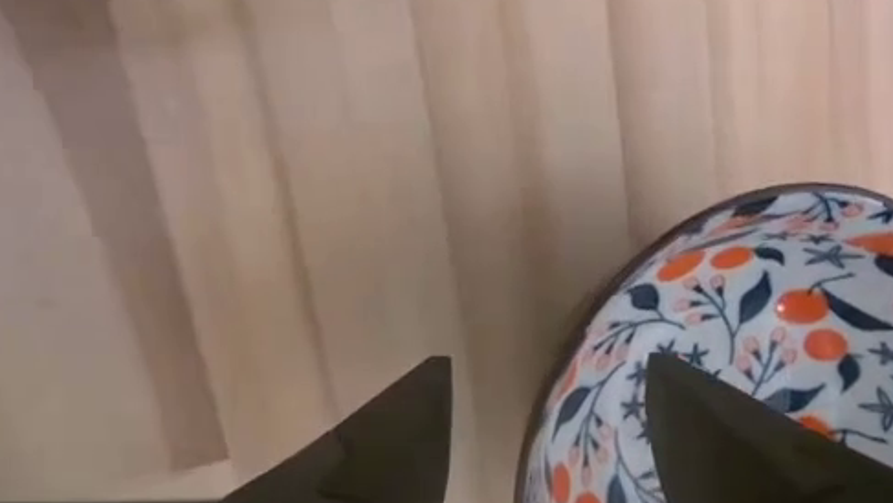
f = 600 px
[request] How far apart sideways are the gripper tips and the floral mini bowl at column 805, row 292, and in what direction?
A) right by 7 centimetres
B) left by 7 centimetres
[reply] A
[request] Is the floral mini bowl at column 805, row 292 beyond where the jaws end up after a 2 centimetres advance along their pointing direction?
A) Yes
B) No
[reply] A
